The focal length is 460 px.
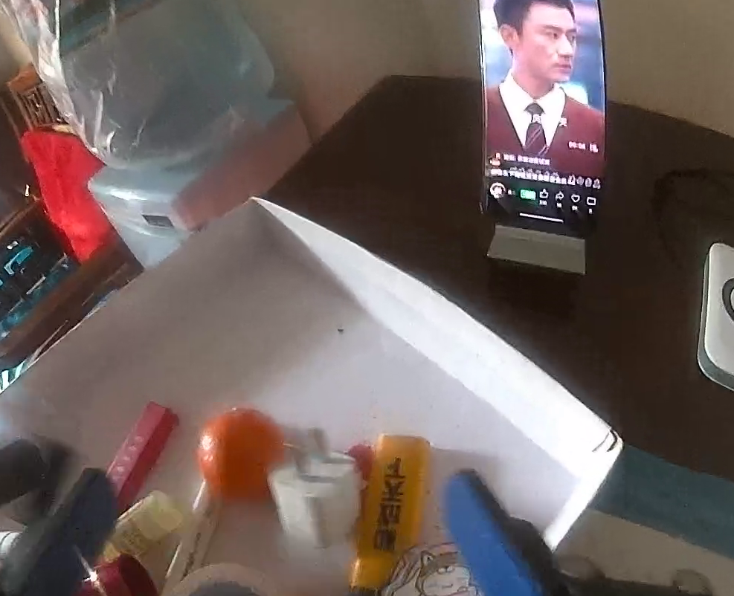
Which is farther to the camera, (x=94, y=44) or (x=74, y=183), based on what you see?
(x=74, y=183)

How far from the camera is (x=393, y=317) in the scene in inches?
9.40

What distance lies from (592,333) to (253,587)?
0.20 metres

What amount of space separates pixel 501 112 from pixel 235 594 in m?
0.27

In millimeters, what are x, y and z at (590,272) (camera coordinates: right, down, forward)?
(132, -17, 246)

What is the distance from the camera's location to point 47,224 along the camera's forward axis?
3.558ft

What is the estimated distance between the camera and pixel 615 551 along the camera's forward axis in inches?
5.80

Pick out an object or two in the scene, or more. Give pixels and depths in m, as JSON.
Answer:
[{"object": "white box", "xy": [433, 305], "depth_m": 0.205}, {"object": "white charger", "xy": [312, 501], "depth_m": 0.155}]

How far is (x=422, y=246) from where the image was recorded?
0.930 feet

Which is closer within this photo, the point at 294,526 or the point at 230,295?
the point at 294,526

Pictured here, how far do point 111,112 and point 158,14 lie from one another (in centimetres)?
13.3

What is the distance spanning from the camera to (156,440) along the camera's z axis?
0.691 feet

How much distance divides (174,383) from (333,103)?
1.624 feet

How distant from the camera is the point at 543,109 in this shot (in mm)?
231

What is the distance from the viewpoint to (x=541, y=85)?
0.23 m

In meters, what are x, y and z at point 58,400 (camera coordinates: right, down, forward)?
(-0.195, 0.063, 0.239)

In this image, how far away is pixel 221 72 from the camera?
0.50 meters

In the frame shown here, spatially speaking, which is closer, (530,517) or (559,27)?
(530,517)
